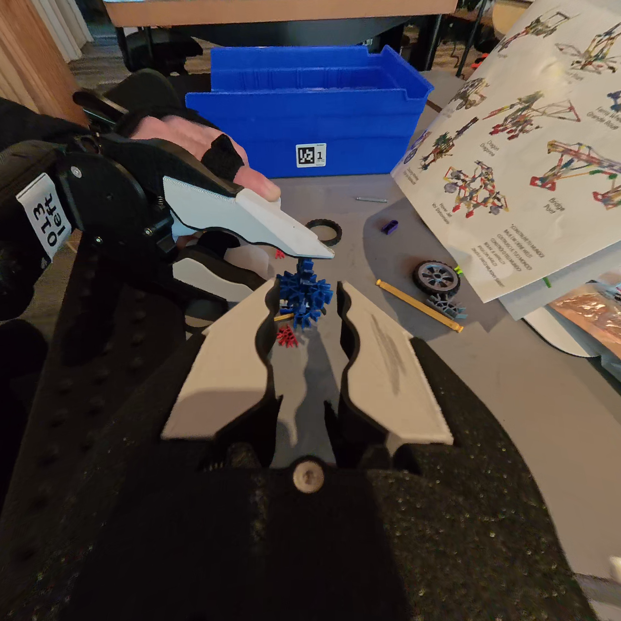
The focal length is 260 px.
What is the direct line distance between the yellow rod located at (420, 305) and the red connector located at (287, 336)?
A) 13 centimeters B) 18 centimeters C) 27 centimeters
Answer: A
Is the blue bin located at (302, 111) in front of the grey table located at (504, 386), as seen from the camera?
A) Yes B) No
Answer: B
Need the closer of the spot at pixel (245, 620) and the yellow rod located at (420, 305) to the camera.
A) the spot at pixel (245, 620) B) the yellow rod located at (420, 305)
Answer: A
What distance separates the wheel located at (437, 277) from the camera?
A) 13 centimeters B) 27 centimeters
Answer: B
Depth ordering question: the spot at pixel (600, 174) in front of the red connector located at (287, 336) relative to the camera?
A) No B) Yes
Answer: B
checking depth order, the spot at pixel (265, 115) or the spot at pixel (470, 268) nearer the camera?
A) the spot at pixel (470, 268) B) the spot at pixel (265, 115)
Answer: A
Judging from the image, how far is the blue bin located at (302, 111) from the spot at pixel (245, 620)?
A) 38 centimeters B) 160 centimeters C) 78 centimeters
Answer: A
